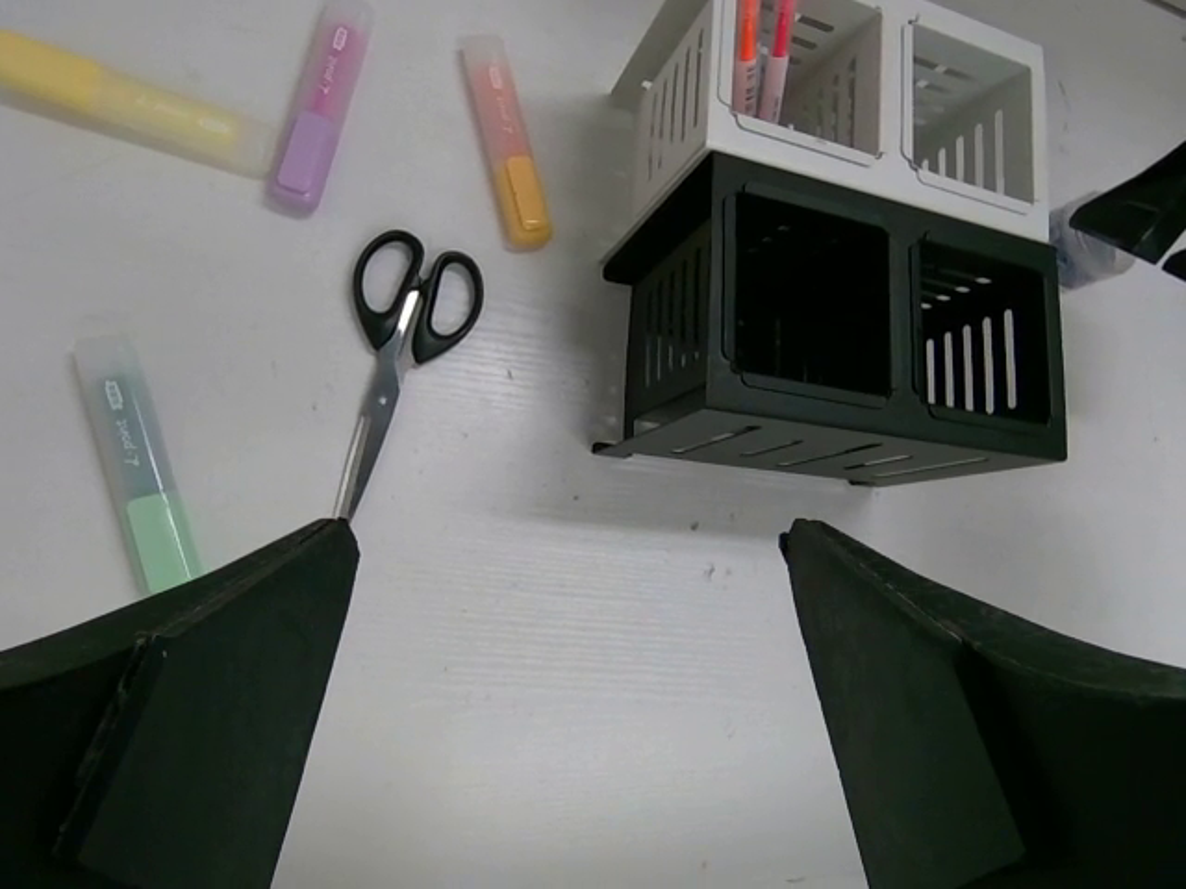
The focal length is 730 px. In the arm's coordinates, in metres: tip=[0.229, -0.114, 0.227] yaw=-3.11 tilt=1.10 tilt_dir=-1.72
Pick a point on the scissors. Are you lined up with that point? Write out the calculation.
Scissors: pixel (404, 323)
Going straight down, the gripper lands at: (437, 565)
Error right in the picture ≈ -0.021 m
Error up in the picture ≈ 0.119 m
Picture right, in the arm's axes = (cos(yaw), sin(yaw)) = (cos(-3.11), sin(-3.11)) = (-1.000, -0.032)
Picture up, in the arm's axes = (-sin(yaw), cos(yaw)) = (0.032, -1.000)
Move = error right × picture right + error up × picture up = -0.021 × (-1.000, -0.032) + 0.119 × (0.032, -1.000) = (0.025, -0.118) m
New position = tip + move = (0.229, -0.114) + (0.025, -0.118) = (0.254, -0.232) m
Length of the move = √(0.025² + (-0.118)²) = 0.121 m
Lined up (within 0.02 m)? 0.121 ≥ 0.02, so no
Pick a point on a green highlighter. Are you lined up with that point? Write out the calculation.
Green highlighter: pixel (158, 538)
Going straight down, the gripper lands at: (437, 565)
Error right in the picture ≈ -0.119 m
Error up in the picture ≈ 0.011 m
Picture right, in the arm's axes = (cos(yaw), sin(yaw)) = (cos(-3.11), sin(-3.11)) = (-1.000, -0.032)
Picture up, in the arm's axes = (-sin(yaw), cos(yaw)) = (0.032, -1.000)
Move = error right × picture right + error up × picture up = -0.119 × (-1.000, -0.032) + 0.011 × (0.032, -1.000) = (0.119, -0.007) m
New position = tip + move = (0.229, -0.114) + (0.119, -0.007) = (0.348, -0.121) m
Length of the move = √(0.119² + (-0.007)²) = 0.119 m
Lined up (within 0.02 m)? 0.119 ≥ 0.02, so no
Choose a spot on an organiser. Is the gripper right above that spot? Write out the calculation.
Organiser: pixel (899, 87)
Going straight down, the gripper lands at: (437, 565)
Error right in the picture ≈ 0.182 m
Error up in the picture ≈ 0.209 m
Picture right, in the arm's axes = (cos(yaw), sin(yaw)) = (cos(-3.11), sin(-3.11)) = (-1.000, -0.032)
Picture up, in the arm's axes = (-sin(yaw), cos(yaw)) = (0.032, -1.000)
Move = error right × picture right + error up × picture up = 0.182 × (-1.000, -0.032) + 0.209 × (0.032, -1.000) = (-0.175, -0.215) m
New position = tip + move = (0.229, -0.114) + (-0.175, -0.215) = (0.054, -0.329) m
Length of the move = √((-0.175)² + (-0.215)²) = 0.277 m
Lined up (within 0.02 m)? 0.277 ≥ 0.02, so no
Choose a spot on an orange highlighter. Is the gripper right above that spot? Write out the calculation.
Orange highlighter: pixel (488, 69)
Going straight down, the gripper lands at: (437, 565)
Error right in the picture ≈ 0.015 m
Error up in the picture ≈ 0.264 m
Picture right, in the arm's axes = (cos(yaw), sin(yaw)) = (cos(-3.11), sin(-3.11)) = (-1.000, -0.032)
Picture up, in the arm's axes = (-sin(yaw), cos(yaw)) = (0.032, -1.000)
Move = error right × picture right + error up × picture up = 0.015 × (-1.000, -0.032) + 0.264 × (0.032, -1.000) = (-0.007, -0.264) m
New position = tip + move = (0.229, -0.114) + (-0.007, -0.264) = (0.222, -0.378) m
Length of the move = √((-0.007)² + (-0.264)²) = 0.264 m
Lined up (within 0.02 m)? 0.264 ≥ 0.02, so no
